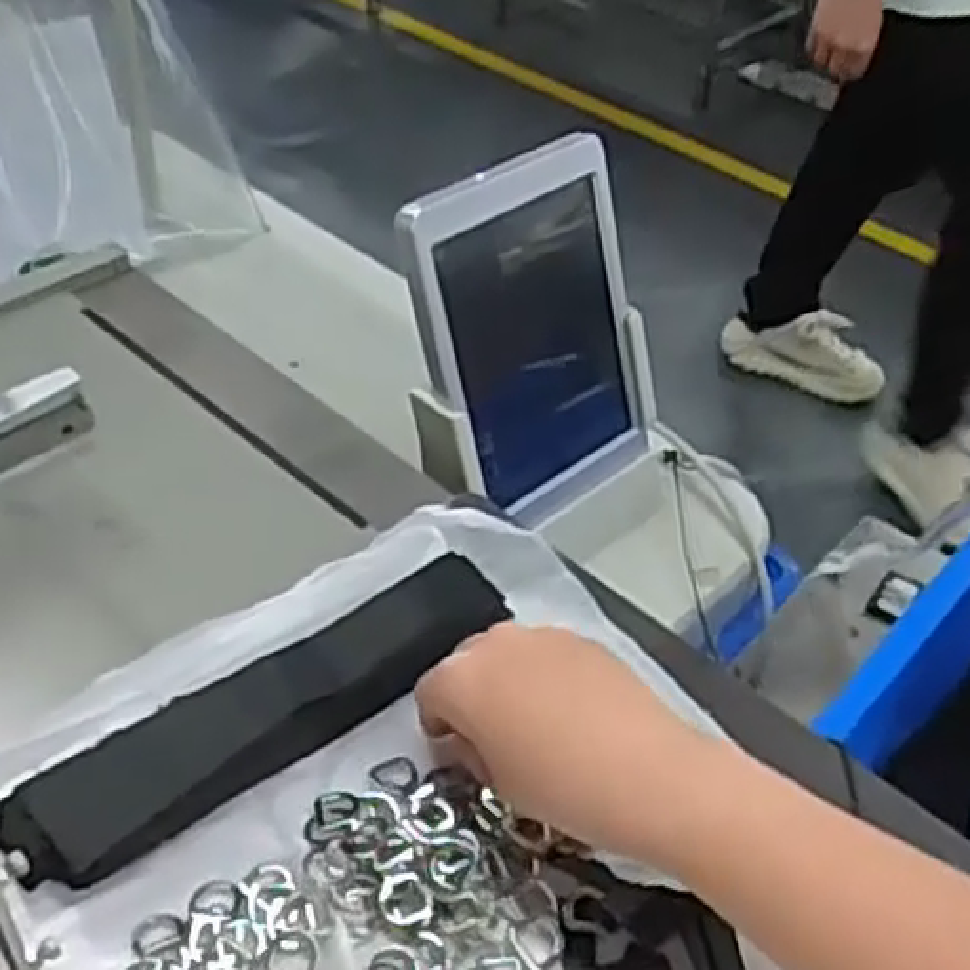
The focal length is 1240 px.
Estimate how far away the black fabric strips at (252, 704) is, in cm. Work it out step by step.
Opposite edges: (5, 852), (485, 577)
True size ≈ 22.6 cm
Size in the image = √((485 - 5)² + (852 - 577)²) = 553 px
Distance = focal length × true size / size in the image = 1240 × 22.6 / 553 = 50.7 cm
